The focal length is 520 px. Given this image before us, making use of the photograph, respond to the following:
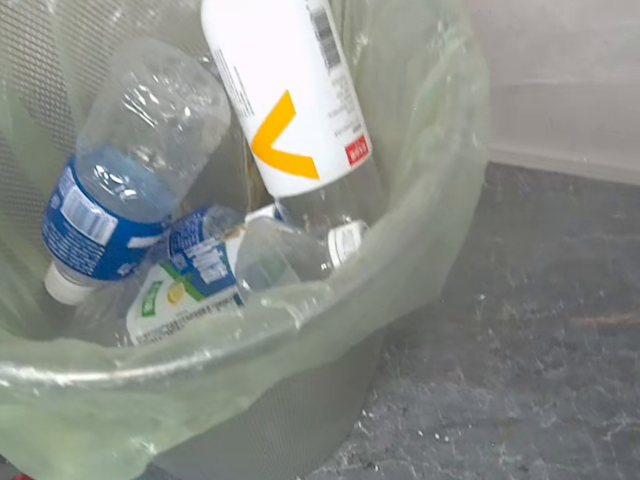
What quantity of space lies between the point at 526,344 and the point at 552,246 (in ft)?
0.346

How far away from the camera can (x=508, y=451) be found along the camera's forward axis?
397 millimetres

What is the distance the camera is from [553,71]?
1.669 ft

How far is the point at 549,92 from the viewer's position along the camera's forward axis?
1.723ft

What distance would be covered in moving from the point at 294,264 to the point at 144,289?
3.25 inches

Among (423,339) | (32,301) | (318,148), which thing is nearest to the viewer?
(318,148)

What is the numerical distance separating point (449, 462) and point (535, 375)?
0.347 ft

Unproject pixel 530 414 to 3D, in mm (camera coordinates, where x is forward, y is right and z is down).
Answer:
(413, 172, 135)

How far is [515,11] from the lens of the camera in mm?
478

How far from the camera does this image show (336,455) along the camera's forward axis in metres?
0.396

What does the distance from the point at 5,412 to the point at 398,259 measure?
13.0 cm

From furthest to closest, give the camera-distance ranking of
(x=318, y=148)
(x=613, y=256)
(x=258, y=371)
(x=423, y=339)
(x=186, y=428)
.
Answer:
(x=613, y=256)
(x=423, y=339)
(x=318, y=148)
(x=186, y=428)
(x=258, y=371)

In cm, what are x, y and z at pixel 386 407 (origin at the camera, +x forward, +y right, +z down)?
(41.7, 5.4, 13.0)

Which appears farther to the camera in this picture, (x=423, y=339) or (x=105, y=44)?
(x=423, y=339)

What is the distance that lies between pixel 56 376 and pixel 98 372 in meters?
0.012

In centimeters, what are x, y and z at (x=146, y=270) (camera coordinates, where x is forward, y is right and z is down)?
(28.4, -9.5, 1.7)

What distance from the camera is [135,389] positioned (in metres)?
0.141

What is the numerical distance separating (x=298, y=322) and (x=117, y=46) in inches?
9.35

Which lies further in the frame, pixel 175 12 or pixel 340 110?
pixel 175 12

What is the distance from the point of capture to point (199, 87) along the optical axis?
1.039 feet

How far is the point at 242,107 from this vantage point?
0.268m

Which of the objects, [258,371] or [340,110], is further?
[340,110]

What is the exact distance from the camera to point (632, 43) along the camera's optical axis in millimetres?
475
